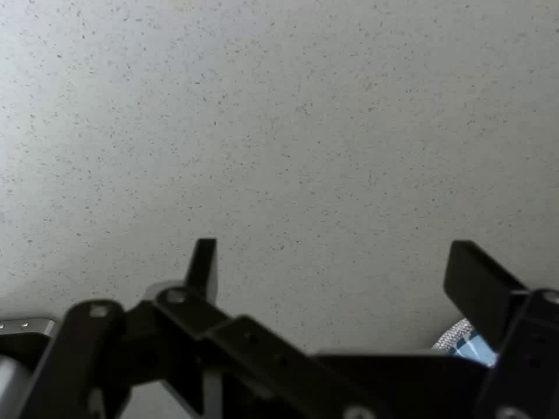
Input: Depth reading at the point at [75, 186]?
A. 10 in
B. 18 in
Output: B
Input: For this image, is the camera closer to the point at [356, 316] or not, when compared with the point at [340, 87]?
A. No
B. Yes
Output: A
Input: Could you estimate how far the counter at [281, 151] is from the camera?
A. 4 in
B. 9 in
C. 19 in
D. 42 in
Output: C
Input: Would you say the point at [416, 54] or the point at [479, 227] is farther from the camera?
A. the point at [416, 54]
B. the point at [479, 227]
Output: B
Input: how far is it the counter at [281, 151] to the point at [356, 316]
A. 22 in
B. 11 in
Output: B
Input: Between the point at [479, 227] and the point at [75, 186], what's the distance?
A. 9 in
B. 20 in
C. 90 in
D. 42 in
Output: B
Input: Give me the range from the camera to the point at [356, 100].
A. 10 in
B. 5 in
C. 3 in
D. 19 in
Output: D
